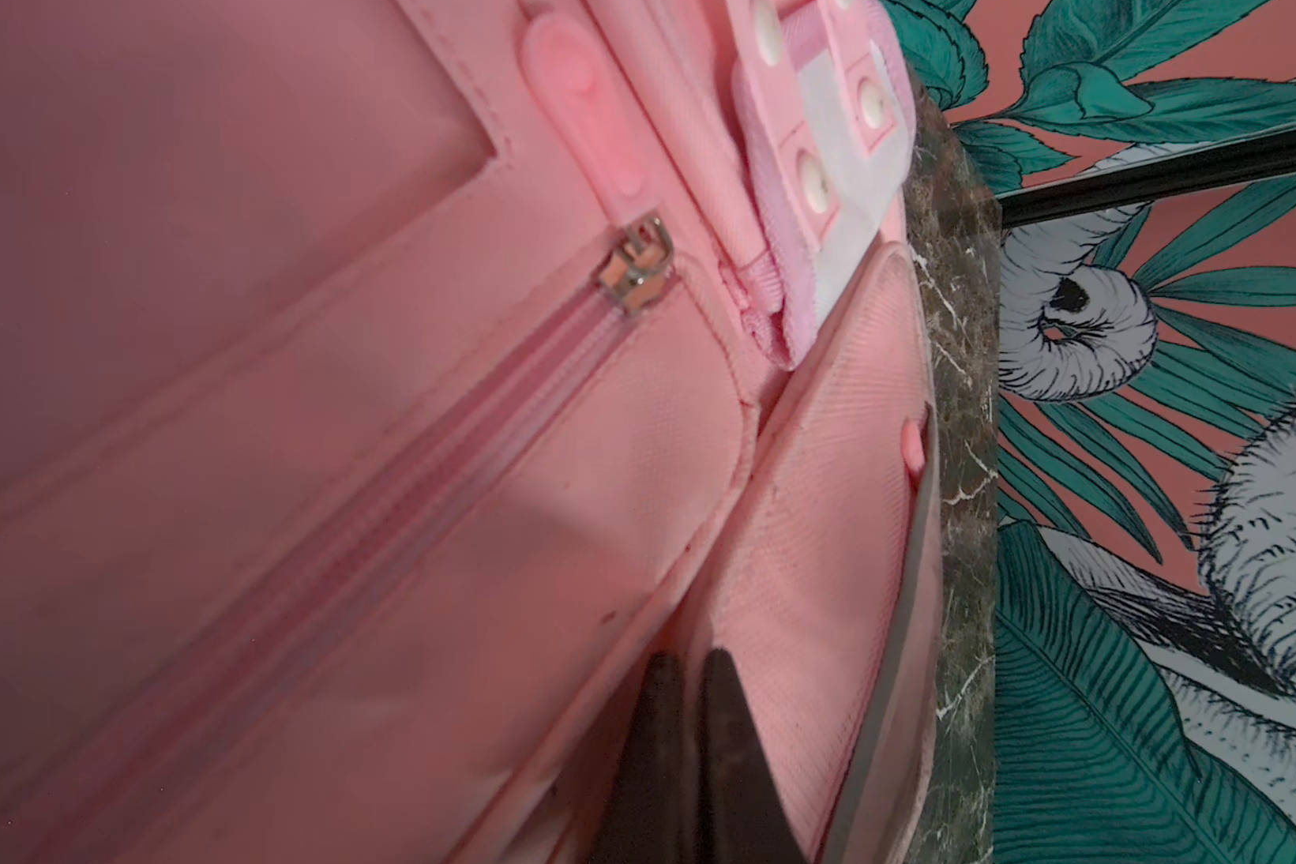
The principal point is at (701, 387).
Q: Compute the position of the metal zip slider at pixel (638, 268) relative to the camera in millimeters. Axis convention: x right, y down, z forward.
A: (-9, -18, 94)
